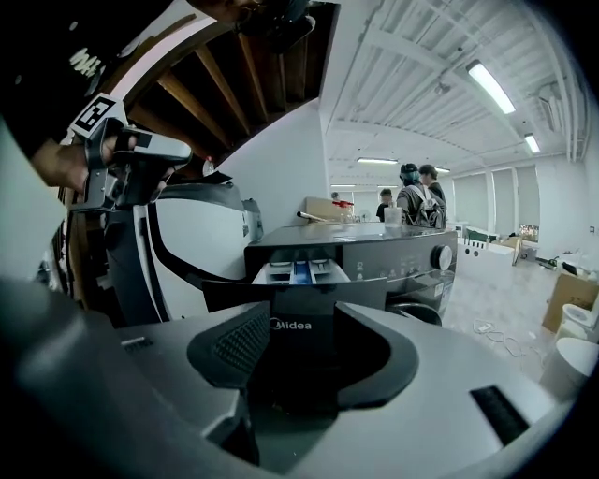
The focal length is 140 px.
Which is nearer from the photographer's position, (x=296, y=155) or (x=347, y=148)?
(x=296, y=155)

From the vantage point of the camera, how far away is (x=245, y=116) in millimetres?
1195

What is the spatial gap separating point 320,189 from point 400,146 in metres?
2.90

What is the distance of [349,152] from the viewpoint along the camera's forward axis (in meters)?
3.33

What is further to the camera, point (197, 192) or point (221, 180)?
point (221, 180)

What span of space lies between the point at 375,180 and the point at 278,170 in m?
4.99

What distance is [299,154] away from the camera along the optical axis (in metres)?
1.56

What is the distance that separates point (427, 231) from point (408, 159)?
4.73 m

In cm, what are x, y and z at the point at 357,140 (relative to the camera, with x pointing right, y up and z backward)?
(129.2, 214.1, -265.9)

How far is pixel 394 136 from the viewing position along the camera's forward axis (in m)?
2.26

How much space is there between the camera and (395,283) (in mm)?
273

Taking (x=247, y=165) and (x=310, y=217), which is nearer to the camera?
(x=310, y=217)

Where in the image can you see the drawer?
(299, 271)

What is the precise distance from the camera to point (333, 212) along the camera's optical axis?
1612 mm

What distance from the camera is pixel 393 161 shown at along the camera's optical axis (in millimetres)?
3106

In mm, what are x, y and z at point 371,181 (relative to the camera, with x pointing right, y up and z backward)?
(2825, 2212, -5047)

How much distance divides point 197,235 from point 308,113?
196.0 centimetres

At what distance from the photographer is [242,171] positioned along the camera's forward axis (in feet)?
4.98
